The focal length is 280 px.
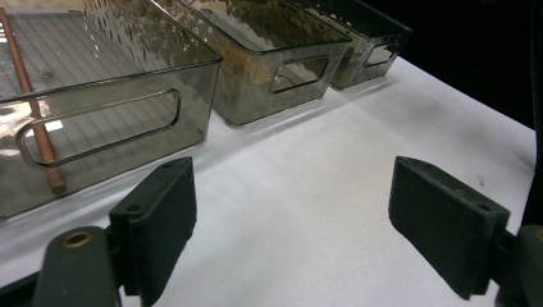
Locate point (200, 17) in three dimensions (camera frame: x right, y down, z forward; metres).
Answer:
(-0.059, -0.114, 0.230)

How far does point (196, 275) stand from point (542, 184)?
0.44 meters

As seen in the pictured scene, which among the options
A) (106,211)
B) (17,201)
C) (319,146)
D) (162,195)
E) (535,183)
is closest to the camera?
(162,195)

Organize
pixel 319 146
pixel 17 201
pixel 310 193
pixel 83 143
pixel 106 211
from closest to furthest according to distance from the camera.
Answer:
pixel 17 201
pixel 106 211
pixel 83 143
pixel 310 193
pixel 319 146

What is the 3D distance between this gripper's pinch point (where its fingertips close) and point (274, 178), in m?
0.12

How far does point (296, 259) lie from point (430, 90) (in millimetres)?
437

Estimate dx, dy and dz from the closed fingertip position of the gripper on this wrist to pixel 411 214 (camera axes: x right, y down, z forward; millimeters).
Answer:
(36, 12, -24)

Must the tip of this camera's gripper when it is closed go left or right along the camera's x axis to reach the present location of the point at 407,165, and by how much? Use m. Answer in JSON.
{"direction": "right", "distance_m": 0.035}

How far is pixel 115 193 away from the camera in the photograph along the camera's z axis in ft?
0.59

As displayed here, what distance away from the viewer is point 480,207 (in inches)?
2.64

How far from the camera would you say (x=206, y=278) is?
159mm

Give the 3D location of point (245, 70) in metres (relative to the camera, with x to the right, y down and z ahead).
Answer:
(-0.021, -0.065, 0.219)

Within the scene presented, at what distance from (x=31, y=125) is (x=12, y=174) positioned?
3.0cm

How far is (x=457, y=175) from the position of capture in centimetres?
31.1

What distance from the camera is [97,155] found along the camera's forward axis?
0.16m

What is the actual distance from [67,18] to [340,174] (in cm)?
34.9

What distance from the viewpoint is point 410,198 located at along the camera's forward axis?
0.293 ft

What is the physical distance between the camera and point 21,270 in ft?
0.44

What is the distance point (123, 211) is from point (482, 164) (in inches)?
16.25

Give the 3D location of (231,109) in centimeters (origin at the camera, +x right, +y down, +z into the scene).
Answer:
(-3.6, -4.0, 25.0)

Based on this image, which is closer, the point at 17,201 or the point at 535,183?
the point at 17,201

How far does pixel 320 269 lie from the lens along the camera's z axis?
0.600 feet

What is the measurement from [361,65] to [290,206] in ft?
0.81

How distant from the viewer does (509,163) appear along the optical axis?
0.37 meters

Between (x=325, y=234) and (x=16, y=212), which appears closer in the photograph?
(x=16, y=212)

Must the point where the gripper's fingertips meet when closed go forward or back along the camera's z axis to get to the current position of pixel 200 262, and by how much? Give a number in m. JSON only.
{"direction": "forward", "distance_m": 0.050}

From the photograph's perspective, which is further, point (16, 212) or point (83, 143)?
point (83, 143)
